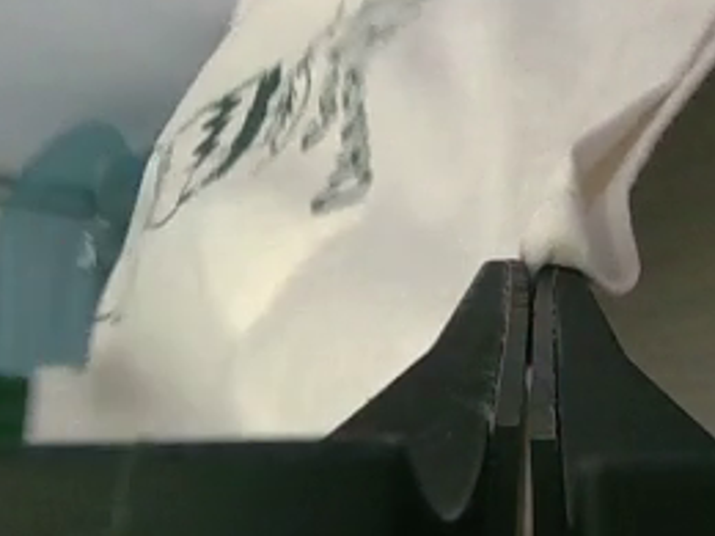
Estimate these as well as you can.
shallower of the spot at [691, 105] and the spot at [213, 9]: the spot at [691, 105]
deeper of the spot at [710, 300] and the spot at [444, 443]: the spot at [710, 300]
the spot at [565, 317] depth estimate: 4.5 inches
the spot at [138, 53] camera distance: 29.7 inches
the spot at [565, 317] to the spot at [444, 443] dist: 1.4 inches
distance from the spot at [213, 9] to the spot at [680, 262]: 14.2 inches
the spot at [680, 262] observed depth: 18.3 inches
